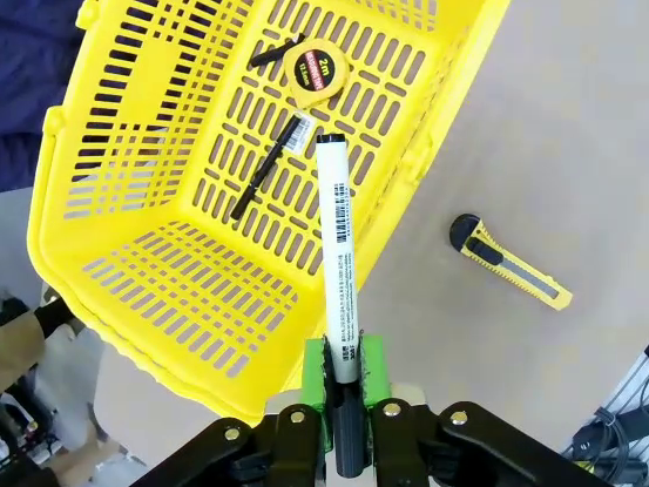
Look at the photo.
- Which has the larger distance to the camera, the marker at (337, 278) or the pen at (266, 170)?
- I think the pen.
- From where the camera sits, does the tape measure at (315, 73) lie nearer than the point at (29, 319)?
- yes
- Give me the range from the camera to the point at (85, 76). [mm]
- Looks like 260 mm.
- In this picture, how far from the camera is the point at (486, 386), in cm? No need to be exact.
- I'd estimate 43 cm.
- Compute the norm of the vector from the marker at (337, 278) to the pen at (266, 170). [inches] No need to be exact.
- I'd say 12 in.
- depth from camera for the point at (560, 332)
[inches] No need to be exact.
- Around 15 in.
